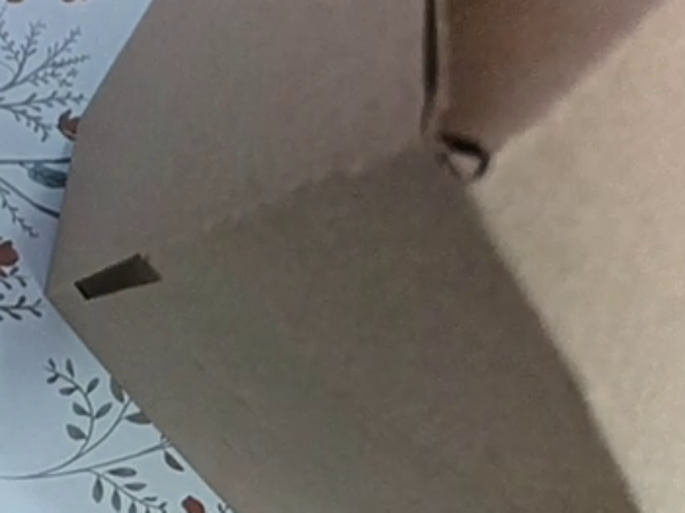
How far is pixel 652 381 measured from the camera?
2.01 inches

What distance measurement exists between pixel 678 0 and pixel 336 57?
0.032 m

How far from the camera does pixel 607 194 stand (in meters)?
0.047

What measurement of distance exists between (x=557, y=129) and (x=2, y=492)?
18.1 cm

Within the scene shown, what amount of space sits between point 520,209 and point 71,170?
0.183m

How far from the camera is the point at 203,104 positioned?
9.3cm

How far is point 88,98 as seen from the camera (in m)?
0.215

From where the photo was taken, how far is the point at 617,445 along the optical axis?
0.170ft

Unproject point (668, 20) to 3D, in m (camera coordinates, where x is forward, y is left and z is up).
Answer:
(0.047, -0.026, 0.018)

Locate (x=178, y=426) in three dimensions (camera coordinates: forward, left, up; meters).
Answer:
(0.173, 0.044, -0.046)

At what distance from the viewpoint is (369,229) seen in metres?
0.056

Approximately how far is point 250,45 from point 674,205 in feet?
0.186

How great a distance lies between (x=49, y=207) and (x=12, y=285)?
0.095ft

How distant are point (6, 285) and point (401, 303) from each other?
0.527 feet

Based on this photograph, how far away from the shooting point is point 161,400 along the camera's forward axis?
0.166 metres

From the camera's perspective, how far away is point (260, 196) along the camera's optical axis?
0.218 feet

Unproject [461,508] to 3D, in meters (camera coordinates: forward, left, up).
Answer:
(0.080, -0.016, -0.032)

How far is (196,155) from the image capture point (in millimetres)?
89
